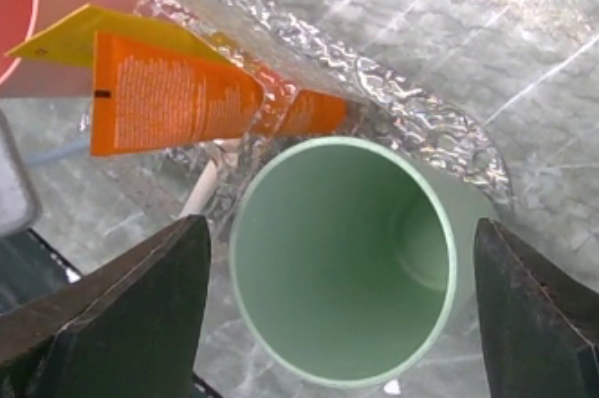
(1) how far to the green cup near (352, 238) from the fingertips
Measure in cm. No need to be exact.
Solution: 19 centimeters
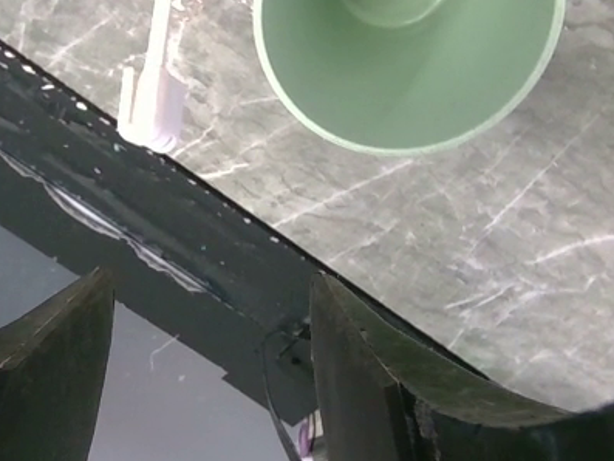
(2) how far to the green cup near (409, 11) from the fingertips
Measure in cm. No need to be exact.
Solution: 21 centimeters
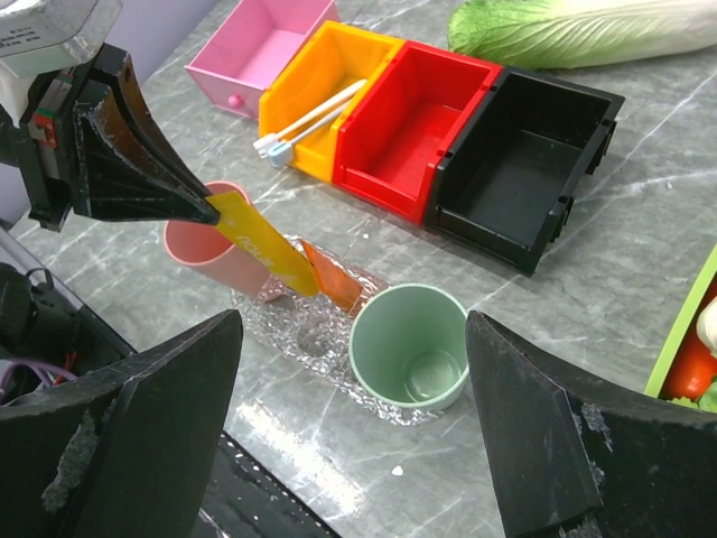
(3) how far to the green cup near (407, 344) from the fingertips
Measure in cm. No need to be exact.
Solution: 25 centimeters
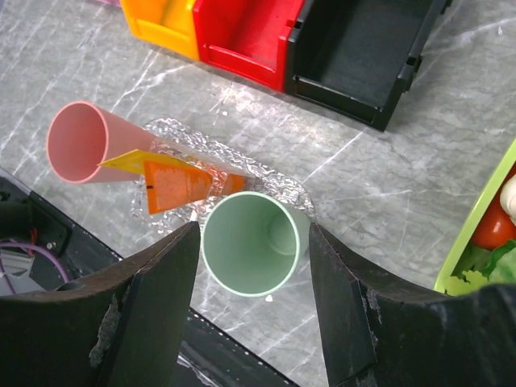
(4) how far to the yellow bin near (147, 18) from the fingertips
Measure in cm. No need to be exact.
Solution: 41 centimeters
